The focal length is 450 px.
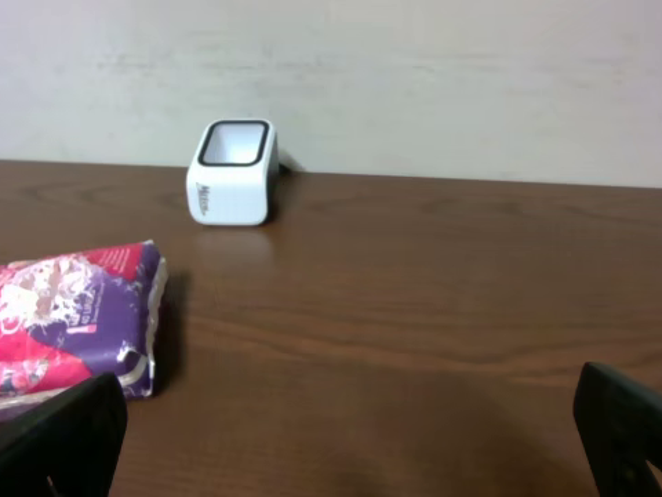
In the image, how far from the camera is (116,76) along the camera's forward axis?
590 millimetres

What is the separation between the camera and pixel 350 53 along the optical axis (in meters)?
0.524

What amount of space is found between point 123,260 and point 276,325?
0.411ft

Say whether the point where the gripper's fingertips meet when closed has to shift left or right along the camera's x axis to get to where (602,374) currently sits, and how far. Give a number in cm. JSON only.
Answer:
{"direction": "right", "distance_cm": 5.1}

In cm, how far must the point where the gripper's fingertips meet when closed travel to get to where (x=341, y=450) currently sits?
19.0

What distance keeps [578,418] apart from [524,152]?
519mm

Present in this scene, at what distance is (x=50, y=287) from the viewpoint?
30.3 centimetres

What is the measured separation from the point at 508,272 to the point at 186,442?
11.83 inches

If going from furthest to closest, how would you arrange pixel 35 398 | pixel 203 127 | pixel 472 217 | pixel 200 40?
pixel 203 127, pixel 200 40, pixel 472 217, pixel 35 398

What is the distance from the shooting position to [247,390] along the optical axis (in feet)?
1.002

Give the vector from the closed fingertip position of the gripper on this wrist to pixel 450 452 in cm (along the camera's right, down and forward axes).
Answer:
(6.8, 8.5, 16.6)

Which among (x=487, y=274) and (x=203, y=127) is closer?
(x=487, y=274)

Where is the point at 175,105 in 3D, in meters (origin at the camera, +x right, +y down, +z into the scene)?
(-0.205, -0.190, 0.597)

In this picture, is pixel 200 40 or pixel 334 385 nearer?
pixel 334 385

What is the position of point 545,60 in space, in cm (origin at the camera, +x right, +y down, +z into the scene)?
(24.2, -21.2, 49.4)

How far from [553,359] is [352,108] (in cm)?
37.6

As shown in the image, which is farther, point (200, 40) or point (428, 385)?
point (200, 40)

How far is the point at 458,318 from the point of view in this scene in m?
0.359

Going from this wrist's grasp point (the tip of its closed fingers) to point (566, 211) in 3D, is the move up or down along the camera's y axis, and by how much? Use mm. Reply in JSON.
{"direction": "up", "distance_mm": 76}

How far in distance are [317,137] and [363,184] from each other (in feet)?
0.283

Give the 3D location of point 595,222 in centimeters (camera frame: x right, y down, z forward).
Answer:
(28.9, -2.8, 48.0)

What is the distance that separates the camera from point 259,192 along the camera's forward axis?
0.467 metres

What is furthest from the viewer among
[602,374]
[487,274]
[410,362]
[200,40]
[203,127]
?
[203,127]

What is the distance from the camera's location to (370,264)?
0.426 m

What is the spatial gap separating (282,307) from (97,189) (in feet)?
1.189

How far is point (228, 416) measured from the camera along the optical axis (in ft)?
0.944

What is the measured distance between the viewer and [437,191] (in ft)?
1.830
